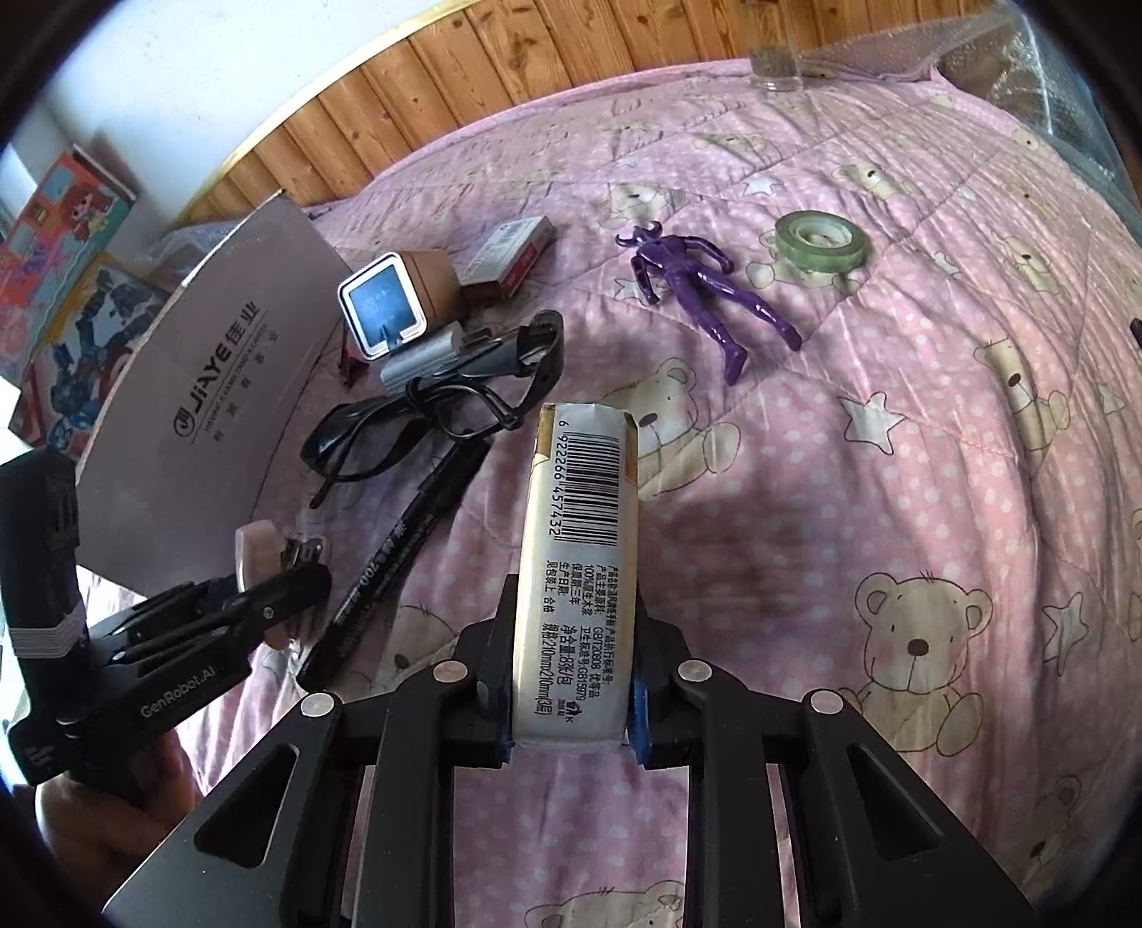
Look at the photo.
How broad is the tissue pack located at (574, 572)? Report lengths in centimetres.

Just about 2.5cm.

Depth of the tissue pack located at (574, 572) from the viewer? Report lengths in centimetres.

Maybe 8.8cm.

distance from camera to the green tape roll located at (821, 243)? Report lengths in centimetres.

It's about 17.5cm away.

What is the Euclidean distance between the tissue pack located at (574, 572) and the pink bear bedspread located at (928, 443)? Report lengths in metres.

I'd say 0.132m.

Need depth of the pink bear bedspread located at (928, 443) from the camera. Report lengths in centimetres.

The depth is 11.5cm.

